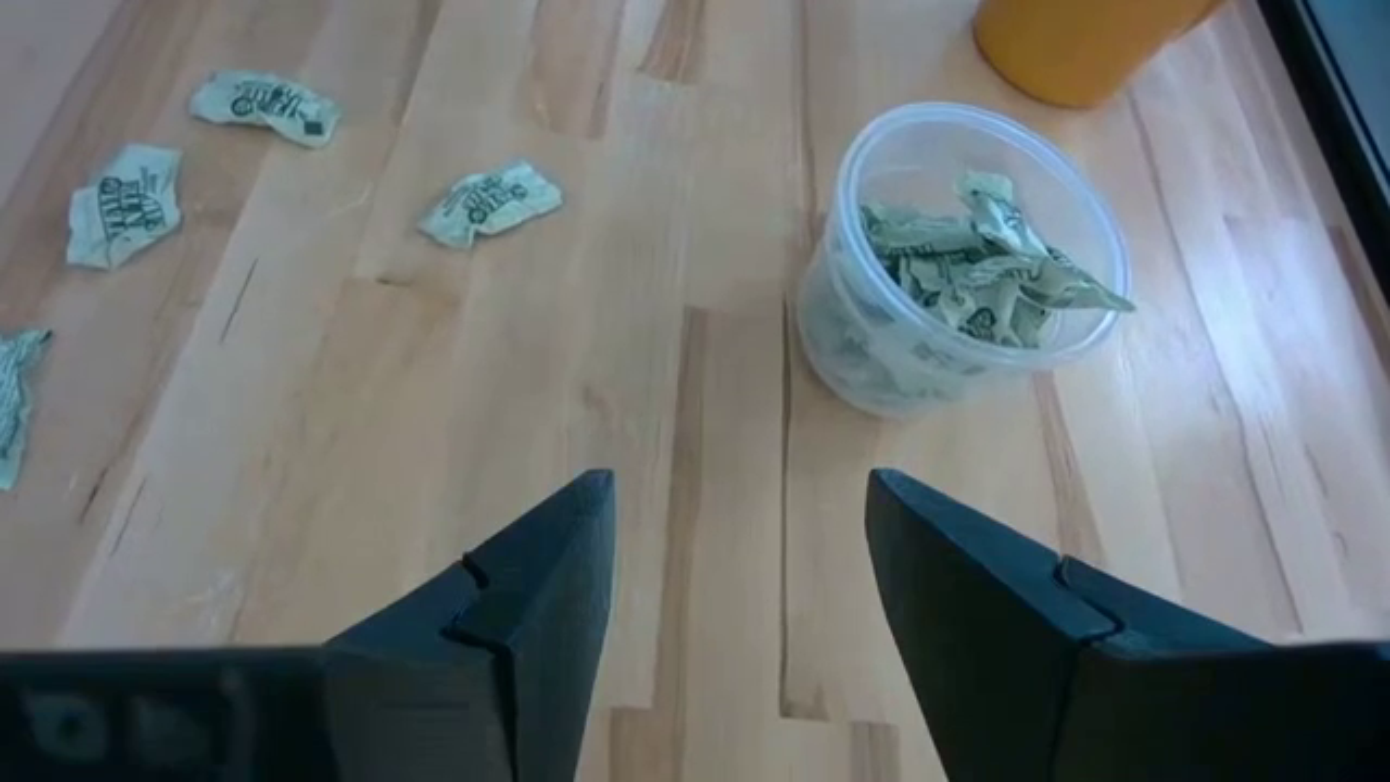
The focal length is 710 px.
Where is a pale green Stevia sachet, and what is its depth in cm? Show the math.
Position in the image: (500, 198)
Endpoints: (422, 231), (543, 178)
Apparent size = √((543 − 422)² + (231 − 178)²) = 132 px
Physical size ≈ 5.6 cm
Distance = focal length × physical size ÷ apparent size = 710 × 5.6 ÷ 132 = 30.1 cm
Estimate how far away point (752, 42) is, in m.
0.373
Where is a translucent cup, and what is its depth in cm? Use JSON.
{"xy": [891, 357], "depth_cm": 24.2}
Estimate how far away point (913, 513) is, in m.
0.089
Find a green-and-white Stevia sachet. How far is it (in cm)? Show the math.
Position in the image: (257, 98)
Endpoints: (201, 87), (337, 122)
Apparent size = √((337 − 201)² + (122 − 87)²) = 140 px
Physical size ≈ 5.7 cm
Distance = focal length × physical size ÷ apparent size = 710 × 5.7 ÷ 140 = 28.9 cm
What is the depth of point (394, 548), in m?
0.234
